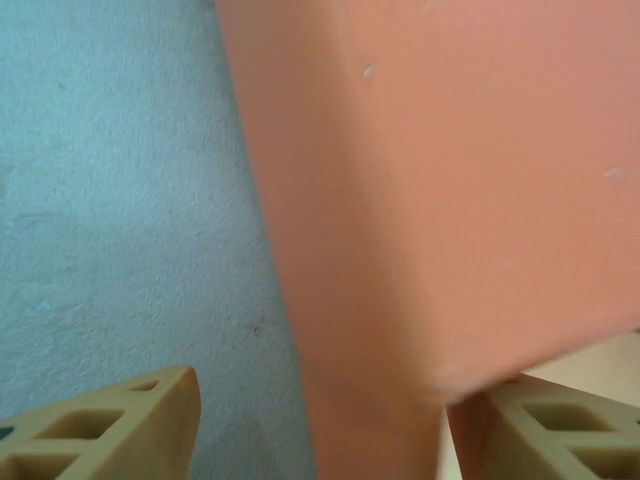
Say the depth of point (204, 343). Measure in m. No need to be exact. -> About 0.11 m.
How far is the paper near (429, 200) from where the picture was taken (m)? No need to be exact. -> About 0.07 m.
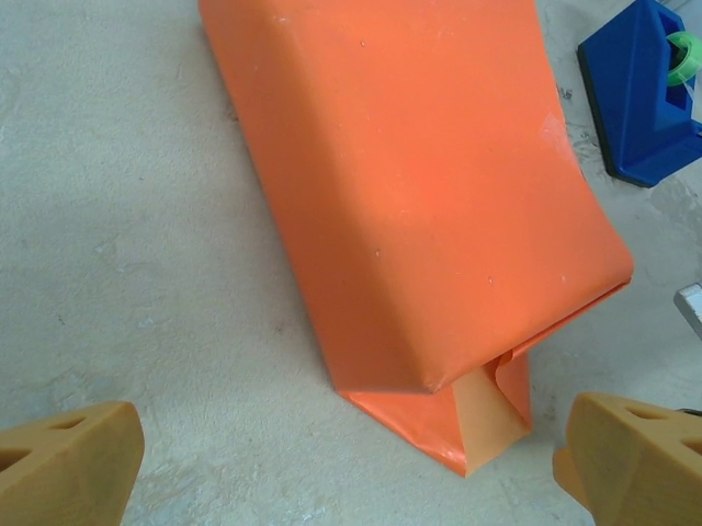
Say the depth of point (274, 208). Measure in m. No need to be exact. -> About 0.20 m.
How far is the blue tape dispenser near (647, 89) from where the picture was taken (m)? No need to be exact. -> About 0.36 m.
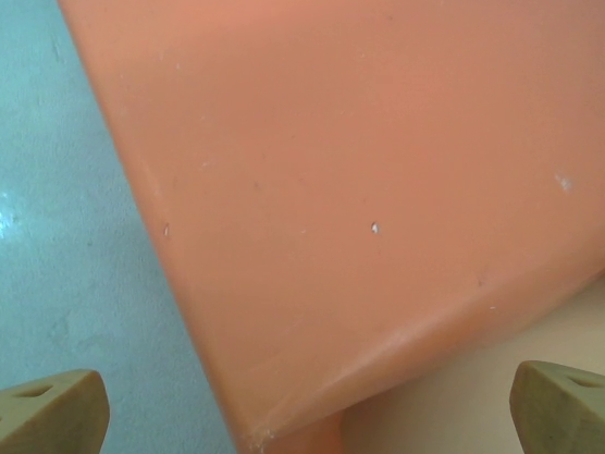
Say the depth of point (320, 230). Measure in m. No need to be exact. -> About 0.09 m.
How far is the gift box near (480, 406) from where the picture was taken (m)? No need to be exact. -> About 0.14 m.
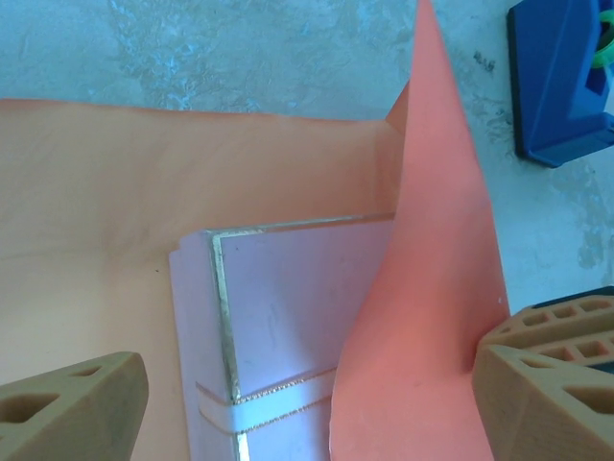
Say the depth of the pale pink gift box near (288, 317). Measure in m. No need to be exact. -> About 0.12 m.
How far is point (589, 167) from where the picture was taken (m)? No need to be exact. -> About 0.41 m.
